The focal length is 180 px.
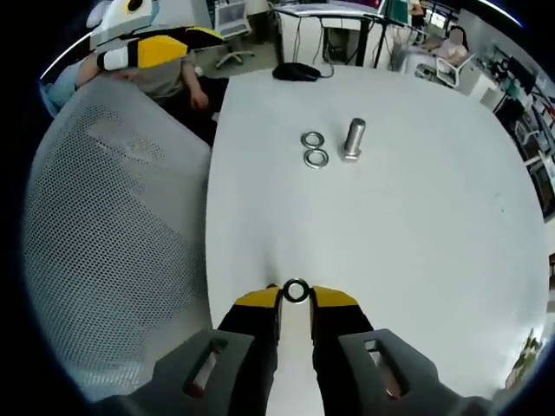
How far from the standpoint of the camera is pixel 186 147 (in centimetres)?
23.2

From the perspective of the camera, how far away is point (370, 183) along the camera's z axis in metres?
0.232

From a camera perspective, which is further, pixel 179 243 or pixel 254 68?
pixel 254 68

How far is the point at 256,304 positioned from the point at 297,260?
0.119 metres

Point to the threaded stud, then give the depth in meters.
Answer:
[355, 139], 0.211 meters

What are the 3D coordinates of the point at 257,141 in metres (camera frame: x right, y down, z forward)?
(-0.051, -0.102, 0.273)

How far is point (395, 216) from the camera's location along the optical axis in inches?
8.34

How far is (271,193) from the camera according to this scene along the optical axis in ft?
0.769

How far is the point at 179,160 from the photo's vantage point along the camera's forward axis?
219mm

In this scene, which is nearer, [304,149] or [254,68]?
[304,149]

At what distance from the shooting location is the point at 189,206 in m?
0.230

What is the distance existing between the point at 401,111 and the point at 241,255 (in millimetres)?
405

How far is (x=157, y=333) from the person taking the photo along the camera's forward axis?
5.08 inches

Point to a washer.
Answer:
(295, 291)

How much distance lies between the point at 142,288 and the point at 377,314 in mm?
263

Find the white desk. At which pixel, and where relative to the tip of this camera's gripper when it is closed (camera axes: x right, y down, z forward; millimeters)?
(415, 224), offset (159, -31, 77)

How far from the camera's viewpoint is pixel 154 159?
18.0 centimetres

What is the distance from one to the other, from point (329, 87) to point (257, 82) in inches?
6.59

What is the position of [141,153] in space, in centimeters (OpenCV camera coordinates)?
(-17.8, -6.4, 16.0)

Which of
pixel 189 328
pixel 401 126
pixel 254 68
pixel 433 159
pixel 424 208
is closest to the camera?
pixel 189 328

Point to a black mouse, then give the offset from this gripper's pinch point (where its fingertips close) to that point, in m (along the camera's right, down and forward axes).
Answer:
[297,72], offset (0.005, -0.355, 0.201)
